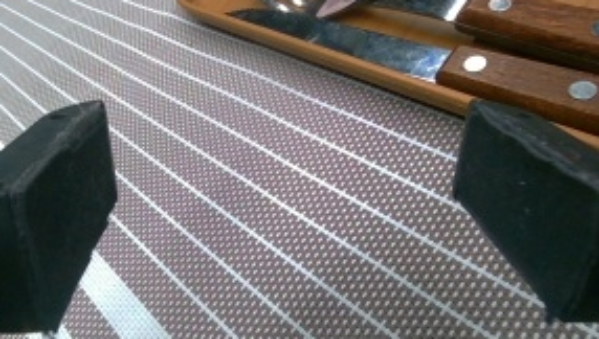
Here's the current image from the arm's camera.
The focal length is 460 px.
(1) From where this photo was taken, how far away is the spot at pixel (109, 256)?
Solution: The spot at pixel (109, 256) is at a depth of 15.2 centimetres.
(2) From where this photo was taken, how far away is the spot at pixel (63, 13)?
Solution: The spot at pixel (63, 13) is at a depth of 26.7 centimetres.
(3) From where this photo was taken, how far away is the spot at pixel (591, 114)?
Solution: The spot at pixel (591, 114) is at a depth of 11.5 centimetres.
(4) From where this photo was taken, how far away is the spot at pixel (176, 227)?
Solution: The spot at pixel (176, 227) is at a depth of 15.0 centimetres.
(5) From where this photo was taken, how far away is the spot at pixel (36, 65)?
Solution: The spot at pixel (36, 65) is at a depth of 24.2 centimetres.
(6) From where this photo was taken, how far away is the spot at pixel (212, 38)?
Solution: The spot at pixel (212, 38) is at a depth of 20.2 centimetres.
